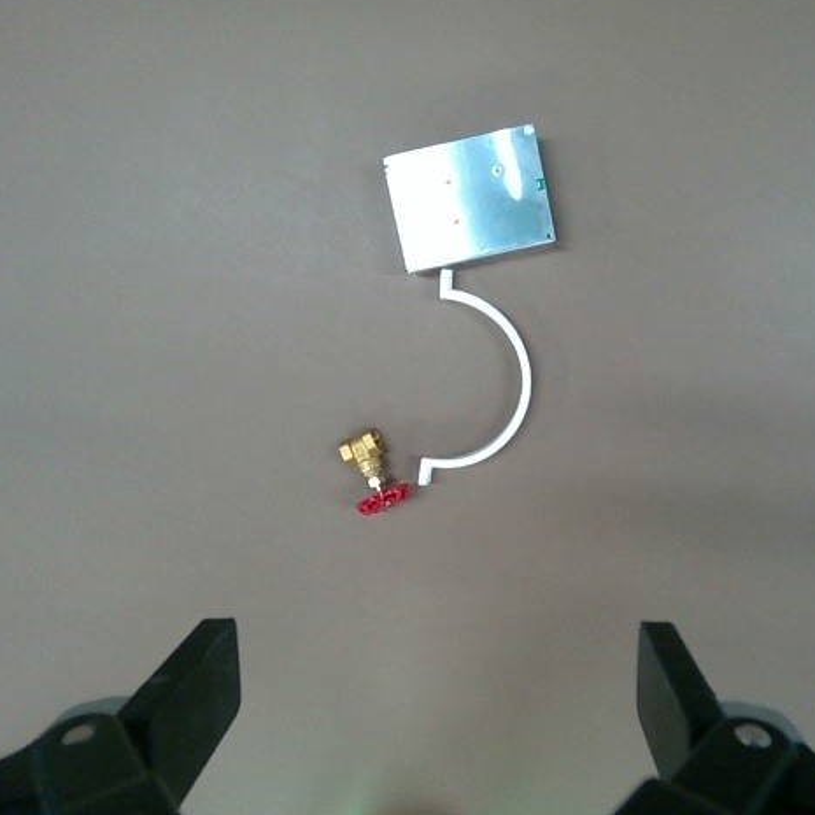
[request] Grasp planning: width of the silver plate seen at 468,197? Answer in a sentence.
[reply] The width across the silver plate seen at 468,197 works out to 12.9 centimeters.
[request] How far do you reckon the silver plate seen at 468,197 is from the white curved bracket seen at 449,293? Answer in a sentence.
[reply] A straight line from the silver plate seen at 468,197 to the white curved bracket seen at 449,293 would be 8.5 centimeters long.
[request] Give the depth of the silver plate seen at 468,197 relative to the camera. Answer in a sentence.
[reply] The camera is separated from the silver plate seen at 468,197 by 57.3 centimeters.
